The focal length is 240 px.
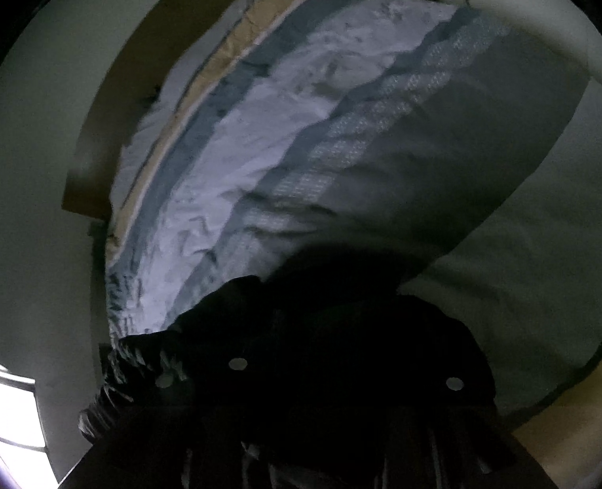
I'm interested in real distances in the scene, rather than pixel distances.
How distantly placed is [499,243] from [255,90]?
57.5cm

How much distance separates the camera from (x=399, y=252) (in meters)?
0.223

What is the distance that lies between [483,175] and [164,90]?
1281 mm

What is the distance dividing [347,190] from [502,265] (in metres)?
0.186

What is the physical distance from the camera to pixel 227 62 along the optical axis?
0.746 m

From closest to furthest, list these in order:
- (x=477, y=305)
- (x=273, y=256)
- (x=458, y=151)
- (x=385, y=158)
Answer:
(x=477, y=305), (x=458, y=151), (x=385, y=158), (x=273, y=256)

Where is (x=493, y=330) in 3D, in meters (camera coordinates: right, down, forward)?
(0.164, 0.071, 0.149)

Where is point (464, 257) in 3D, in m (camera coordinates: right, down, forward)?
(0.145, 0.010, 0.181)

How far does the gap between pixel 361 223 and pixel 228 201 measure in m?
0.273

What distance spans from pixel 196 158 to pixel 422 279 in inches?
24.85

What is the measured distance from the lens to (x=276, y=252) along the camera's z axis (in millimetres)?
327

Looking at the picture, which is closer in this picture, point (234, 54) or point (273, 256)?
point (273, 256)

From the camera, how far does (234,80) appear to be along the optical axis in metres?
0.616

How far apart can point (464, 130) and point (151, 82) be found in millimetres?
1445

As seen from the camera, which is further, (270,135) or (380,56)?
(270,135)

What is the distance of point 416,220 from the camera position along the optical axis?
0.217 m

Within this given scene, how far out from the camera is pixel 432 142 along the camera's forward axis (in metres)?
0.219

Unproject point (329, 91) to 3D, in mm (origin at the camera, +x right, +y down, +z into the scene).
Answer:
(43, -248, 334)

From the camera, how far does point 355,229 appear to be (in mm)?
260

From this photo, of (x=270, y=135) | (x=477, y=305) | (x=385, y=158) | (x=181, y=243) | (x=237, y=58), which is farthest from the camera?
(x=237, y=58)

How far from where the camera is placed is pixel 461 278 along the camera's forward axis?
17.9 centimetres

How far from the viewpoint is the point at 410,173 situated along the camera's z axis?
23.0 centimetres

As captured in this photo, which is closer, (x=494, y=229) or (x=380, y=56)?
(x=494, y=229)
